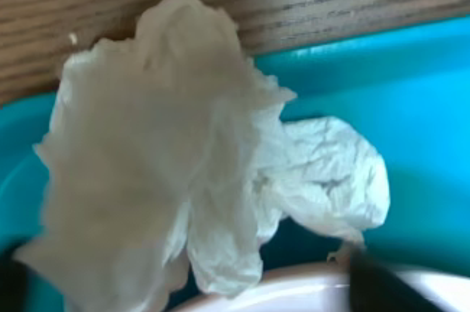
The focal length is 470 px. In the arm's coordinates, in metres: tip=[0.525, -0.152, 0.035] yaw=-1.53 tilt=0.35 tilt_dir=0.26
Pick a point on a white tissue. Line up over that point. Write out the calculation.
White tissue: pixel (182, 171)
Spot straight below the gripper: (190, 231)
Error right in the picture ≈ -0.002 m
Error up in the picture ≈ 0.014 m
Picture right, in the arm's axes = (cos(yaw), sin(yaw)) = (cos(-1.53), sin(-1.53)) = (0.041, -0.999)
Picture up, in the arm's axes = (-sin(yaw), cos(yaw)) = (0.999, 0.041)
Move = error right × picture right + error up × picture up = -0.002 × (0.041, -0.999) + 0.014 × (0.999, 0.041) = (0.014, 0.003) m
New position = tip + move = (0.525, -0.152) + (0.014, 0.003) = (0.539, -0.149) m
Distance to move = √(0.014² + 0.003²) = 0.014 m
Lined up before the move (within 0.02 m)? 0.014 < 0.02, so yes
